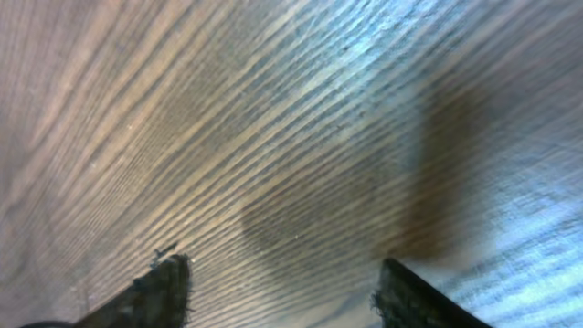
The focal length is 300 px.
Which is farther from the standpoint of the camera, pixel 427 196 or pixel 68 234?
pixel 68 234

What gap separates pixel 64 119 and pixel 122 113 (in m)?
0.048

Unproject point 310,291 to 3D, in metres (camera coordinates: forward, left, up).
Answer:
(0.124, -0.008, -0.054)

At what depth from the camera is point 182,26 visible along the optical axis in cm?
11.3

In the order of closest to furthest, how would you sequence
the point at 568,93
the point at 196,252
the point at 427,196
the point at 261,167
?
the point at 568,93, the point at 427,196, the point at 261,167, the point at 196,252

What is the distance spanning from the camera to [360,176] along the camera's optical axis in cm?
10.1

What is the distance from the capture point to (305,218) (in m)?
0.115

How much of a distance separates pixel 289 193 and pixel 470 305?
0.072 metres

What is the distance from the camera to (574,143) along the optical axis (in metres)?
0.076

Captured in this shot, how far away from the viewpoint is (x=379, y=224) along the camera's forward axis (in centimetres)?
10.3

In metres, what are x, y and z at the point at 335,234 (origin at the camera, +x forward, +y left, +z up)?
(0.111, -0.017, -0.026)

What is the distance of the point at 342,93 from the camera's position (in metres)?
0.096

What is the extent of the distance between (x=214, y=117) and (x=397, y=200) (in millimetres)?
76

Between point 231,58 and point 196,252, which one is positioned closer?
point 231,58

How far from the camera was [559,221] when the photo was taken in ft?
0.269

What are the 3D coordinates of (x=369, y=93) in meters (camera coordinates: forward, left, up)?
(0.092, -0.024, 0.022)

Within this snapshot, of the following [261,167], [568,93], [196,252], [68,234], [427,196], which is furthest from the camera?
[68,234]

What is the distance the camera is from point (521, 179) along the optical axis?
0.083 m

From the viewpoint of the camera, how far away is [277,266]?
127 millimetres

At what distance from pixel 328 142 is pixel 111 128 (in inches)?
4.41

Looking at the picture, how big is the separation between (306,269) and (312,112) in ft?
0.209

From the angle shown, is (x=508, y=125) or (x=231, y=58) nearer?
(x=508, y=125)

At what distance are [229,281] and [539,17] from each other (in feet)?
0.482
